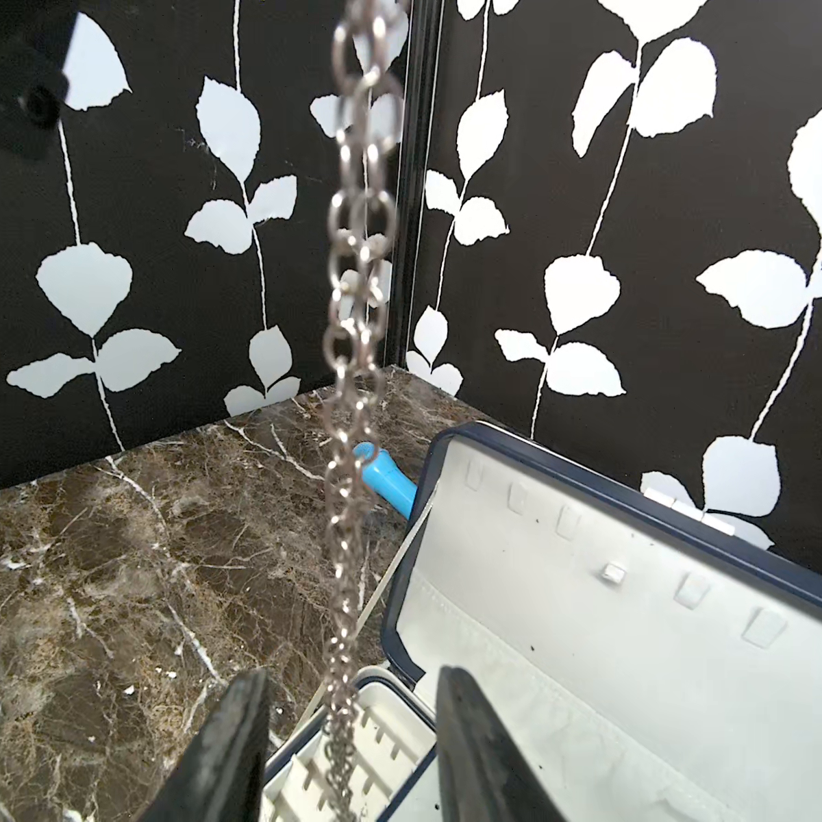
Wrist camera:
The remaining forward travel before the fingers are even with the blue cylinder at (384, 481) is 380 mm.
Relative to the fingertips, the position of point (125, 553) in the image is higher.
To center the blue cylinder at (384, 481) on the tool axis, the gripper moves 41 mm to the right and 202 mm down.
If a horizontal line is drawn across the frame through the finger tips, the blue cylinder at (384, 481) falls above it.
